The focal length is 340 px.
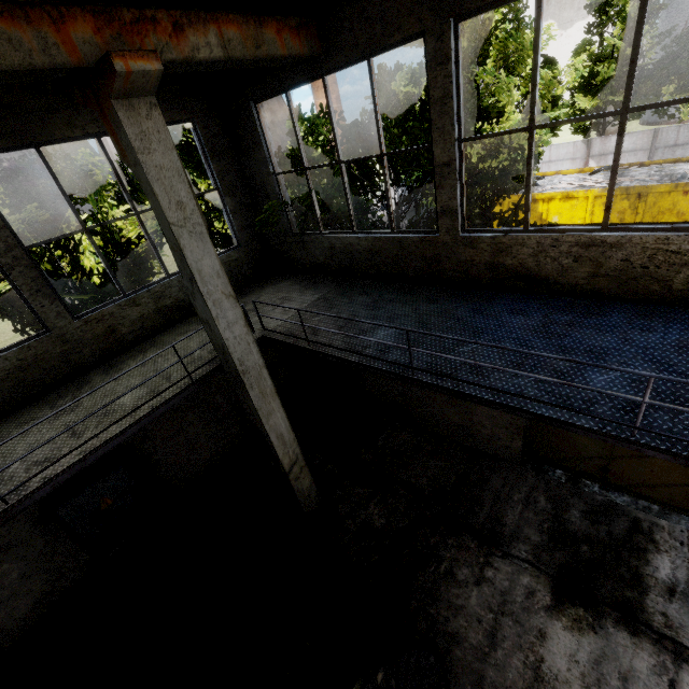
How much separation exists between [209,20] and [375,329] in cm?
435

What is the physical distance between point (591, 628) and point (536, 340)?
4.39 meters

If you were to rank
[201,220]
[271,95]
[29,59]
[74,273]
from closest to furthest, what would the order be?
[29,59] → [201,220] → [271,95] → [74,273]

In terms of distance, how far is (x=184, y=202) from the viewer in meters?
4.22

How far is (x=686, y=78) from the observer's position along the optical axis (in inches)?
714

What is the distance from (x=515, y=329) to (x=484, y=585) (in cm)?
434

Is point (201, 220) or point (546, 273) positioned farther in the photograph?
point (546, 273)

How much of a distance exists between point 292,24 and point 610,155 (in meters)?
22.8

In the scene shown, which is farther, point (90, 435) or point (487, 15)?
point (487, 15)

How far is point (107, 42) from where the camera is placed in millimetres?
3387

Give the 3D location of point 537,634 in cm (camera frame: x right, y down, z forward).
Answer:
(285, 427, 507)

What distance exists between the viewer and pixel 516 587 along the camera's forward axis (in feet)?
18.4

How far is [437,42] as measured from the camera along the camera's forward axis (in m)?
4.37

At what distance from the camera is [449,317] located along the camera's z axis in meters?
5.26

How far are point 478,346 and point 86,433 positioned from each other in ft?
17.9

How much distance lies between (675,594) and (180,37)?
32.5ft

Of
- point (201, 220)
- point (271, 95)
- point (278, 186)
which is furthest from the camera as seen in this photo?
point (278, 186)

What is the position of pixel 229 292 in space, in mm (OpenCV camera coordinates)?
(-1637, -745, 4918)

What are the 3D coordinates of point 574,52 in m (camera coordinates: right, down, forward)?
(13.67, -17.38, 20.48)

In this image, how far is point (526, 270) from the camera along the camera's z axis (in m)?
5.17

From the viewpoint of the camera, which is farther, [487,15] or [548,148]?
[548,148]

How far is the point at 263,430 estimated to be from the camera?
6.05 meters

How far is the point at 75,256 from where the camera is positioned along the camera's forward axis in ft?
30.9
